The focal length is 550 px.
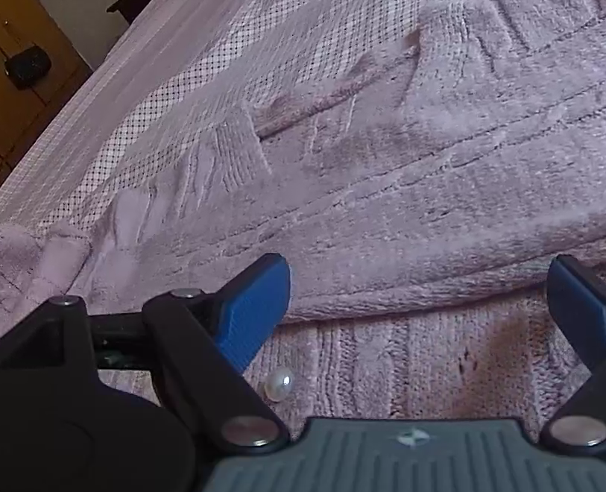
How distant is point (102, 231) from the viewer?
40.8 centimetres

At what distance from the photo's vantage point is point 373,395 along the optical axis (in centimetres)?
18.1

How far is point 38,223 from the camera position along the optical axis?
548 mm

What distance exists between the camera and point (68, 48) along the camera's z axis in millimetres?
2580

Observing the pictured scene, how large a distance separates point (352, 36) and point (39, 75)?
2436 mm

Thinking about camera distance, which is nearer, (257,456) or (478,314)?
(257,456)

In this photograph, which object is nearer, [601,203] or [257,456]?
[257,456]

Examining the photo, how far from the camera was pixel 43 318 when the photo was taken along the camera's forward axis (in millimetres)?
90

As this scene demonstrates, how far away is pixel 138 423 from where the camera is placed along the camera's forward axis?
6.3cm

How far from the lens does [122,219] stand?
40.1 cm

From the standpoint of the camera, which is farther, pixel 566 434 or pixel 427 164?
pixel 427 164

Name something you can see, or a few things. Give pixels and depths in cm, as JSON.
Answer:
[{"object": "pale lilac knitted sweater", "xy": [567, 130], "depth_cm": 19.2}, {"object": "pearl button", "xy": [278, 385], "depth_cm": 20.2}]

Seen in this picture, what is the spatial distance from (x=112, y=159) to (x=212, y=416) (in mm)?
531

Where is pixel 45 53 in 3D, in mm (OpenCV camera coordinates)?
(-1307, -855, 2407)

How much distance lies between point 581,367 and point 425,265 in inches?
2.61

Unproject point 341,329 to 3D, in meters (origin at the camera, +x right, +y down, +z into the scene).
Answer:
(0.013, 0.031, 0.206)

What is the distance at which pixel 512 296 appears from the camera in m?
0.172

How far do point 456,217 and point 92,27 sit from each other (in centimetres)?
280.7
